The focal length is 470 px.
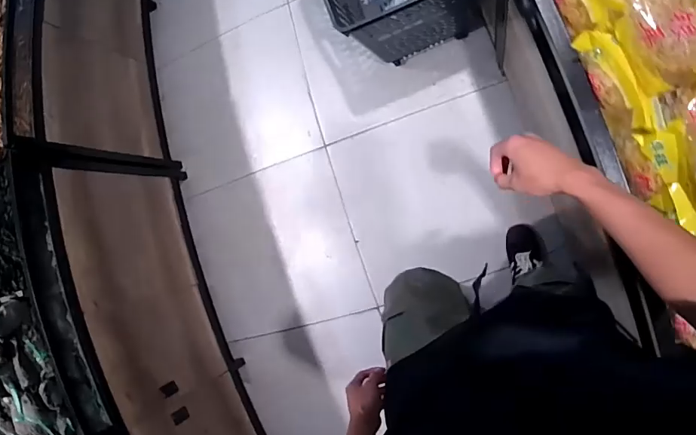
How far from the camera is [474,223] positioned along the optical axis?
4.958ft

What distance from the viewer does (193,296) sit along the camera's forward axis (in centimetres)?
167.6

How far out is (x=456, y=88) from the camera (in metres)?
1.50

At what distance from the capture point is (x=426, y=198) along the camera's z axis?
5.072 feet

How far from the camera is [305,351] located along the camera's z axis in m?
1.76

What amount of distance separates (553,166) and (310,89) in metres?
1.29

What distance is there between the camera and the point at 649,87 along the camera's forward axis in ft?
1.79

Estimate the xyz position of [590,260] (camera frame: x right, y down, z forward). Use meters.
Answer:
(0.630, 0.130, 1.103)

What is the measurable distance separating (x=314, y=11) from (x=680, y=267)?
1.65m

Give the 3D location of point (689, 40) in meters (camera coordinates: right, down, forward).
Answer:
(0.423, -0.212, 0.433)

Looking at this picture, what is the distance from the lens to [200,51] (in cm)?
185.8

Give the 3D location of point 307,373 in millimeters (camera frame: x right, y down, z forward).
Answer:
(-178, 620, 1772)

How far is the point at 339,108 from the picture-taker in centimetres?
161.9

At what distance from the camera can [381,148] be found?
62.03 inches
